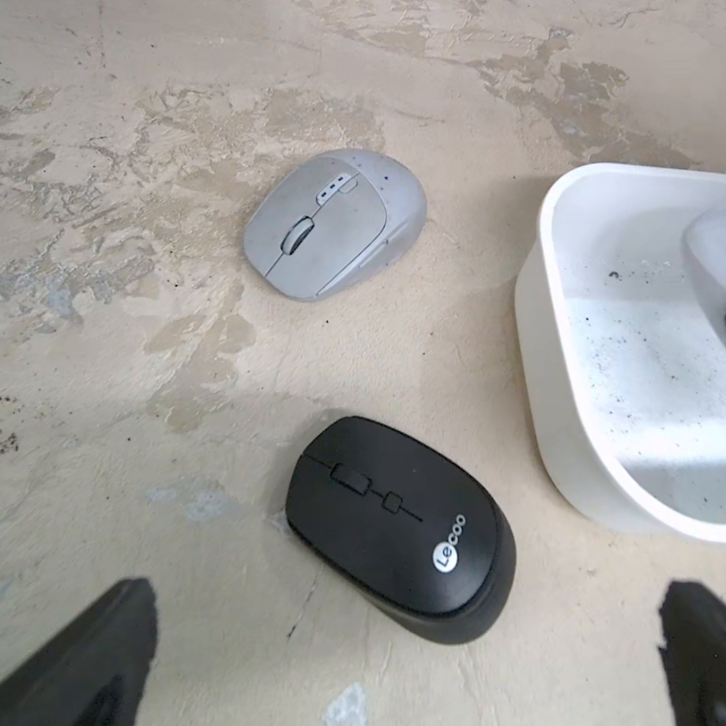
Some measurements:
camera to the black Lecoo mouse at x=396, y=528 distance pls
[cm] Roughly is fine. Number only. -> 20
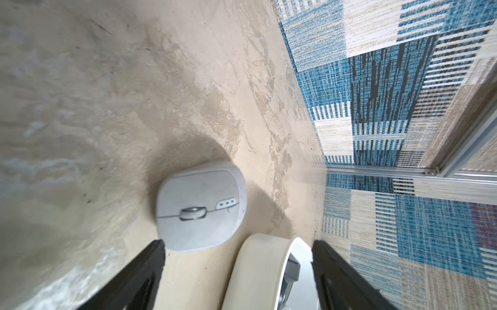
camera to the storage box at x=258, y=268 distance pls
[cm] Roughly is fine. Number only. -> 18
